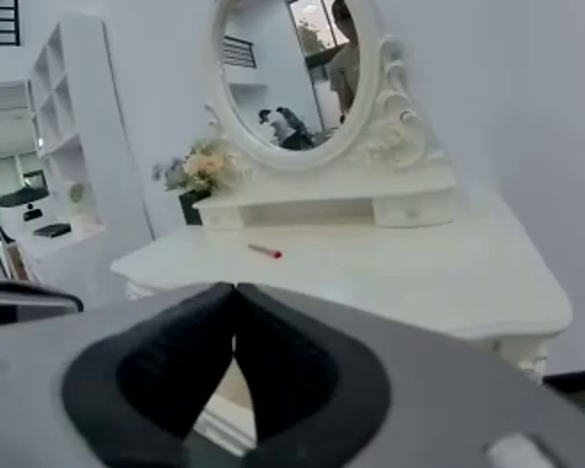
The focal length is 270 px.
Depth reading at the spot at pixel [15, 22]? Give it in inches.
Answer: 54.6 in
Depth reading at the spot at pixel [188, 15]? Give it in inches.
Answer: 27.6 in
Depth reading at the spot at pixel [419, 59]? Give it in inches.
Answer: 21.1 in
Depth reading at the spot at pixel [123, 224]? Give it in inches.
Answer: 47.8 in
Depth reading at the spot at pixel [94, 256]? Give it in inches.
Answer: 43.5 in
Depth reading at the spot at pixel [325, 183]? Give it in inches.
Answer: 29.2 in
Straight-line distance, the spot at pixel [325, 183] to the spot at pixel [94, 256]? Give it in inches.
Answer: 44.2 in
